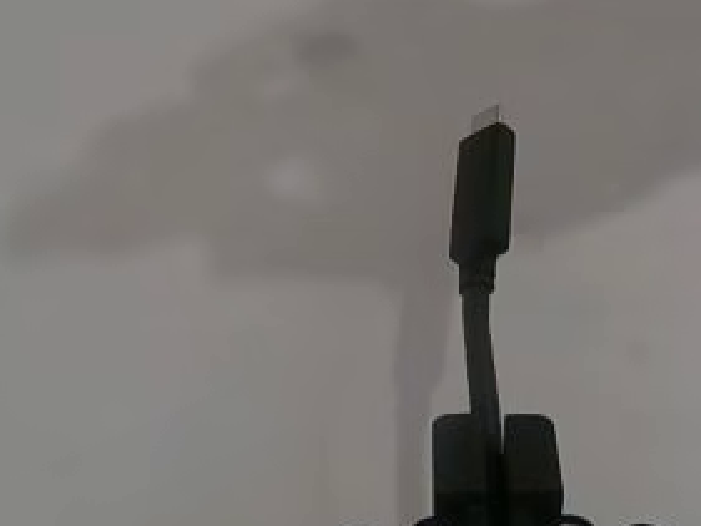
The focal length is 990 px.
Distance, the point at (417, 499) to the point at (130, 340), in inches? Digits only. 3.1
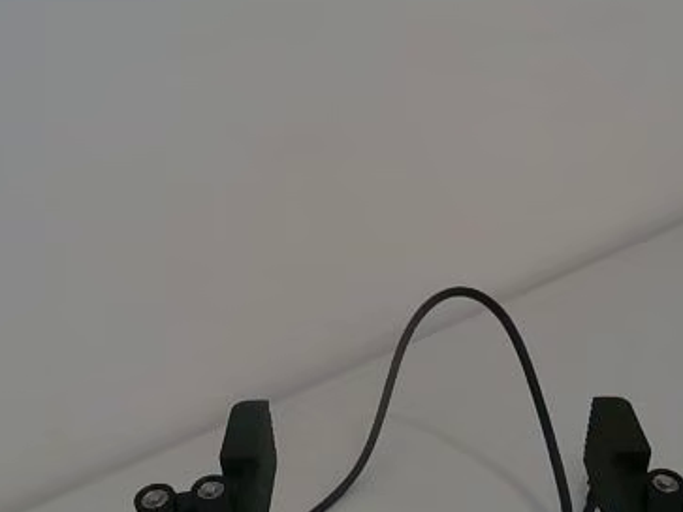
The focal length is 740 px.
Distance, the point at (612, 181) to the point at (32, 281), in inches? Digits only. 15.8
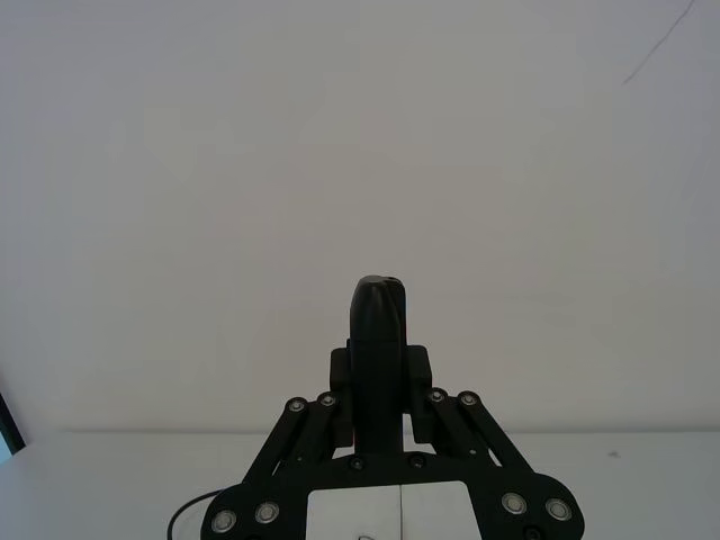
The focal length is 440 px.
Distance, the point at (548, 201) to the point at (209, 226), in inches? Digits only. 15.6
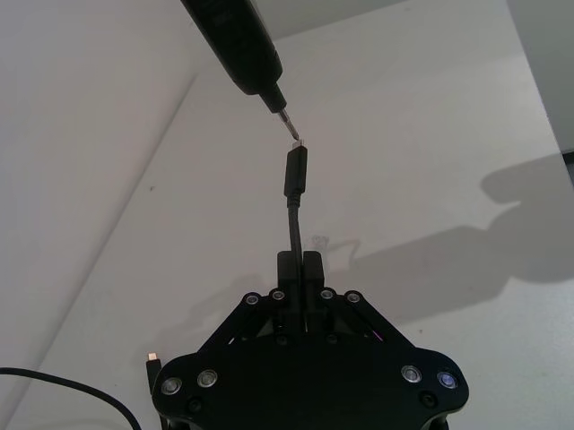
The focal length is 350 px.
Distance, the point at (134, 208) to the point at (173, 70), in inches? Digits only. 13.0
